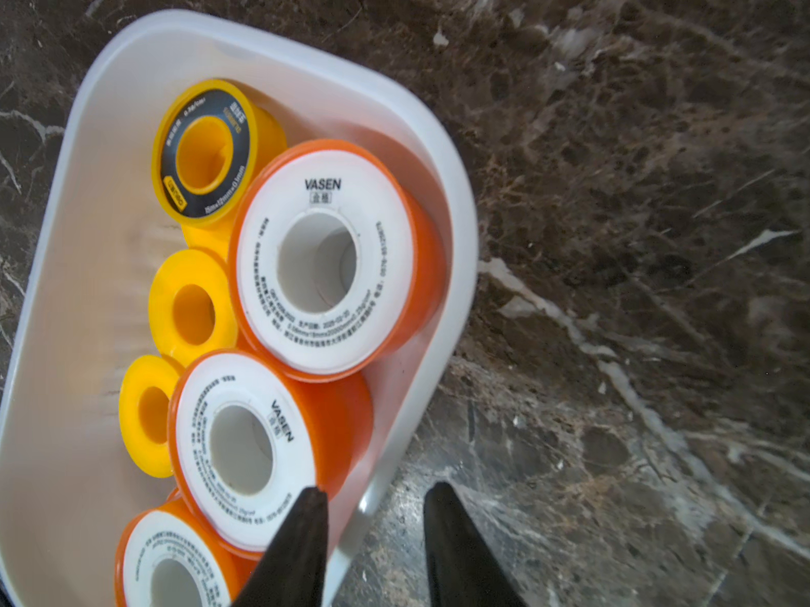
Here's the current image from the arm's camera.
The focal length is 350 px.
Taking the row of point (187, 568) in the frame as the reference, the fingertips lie above it.
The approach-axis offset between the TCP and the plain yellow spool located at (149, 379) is 75 millimeters.
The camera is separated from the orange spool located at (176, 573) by 143 millimeters.
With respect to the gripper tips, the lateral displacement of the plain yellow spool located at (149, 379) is 114 millimeters to the left.
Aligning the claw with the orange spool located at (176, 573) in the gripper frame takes 83 millimeters to the left and 69 millimeters down.
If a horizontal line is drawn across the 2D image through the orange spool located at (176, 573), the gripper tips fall above it.
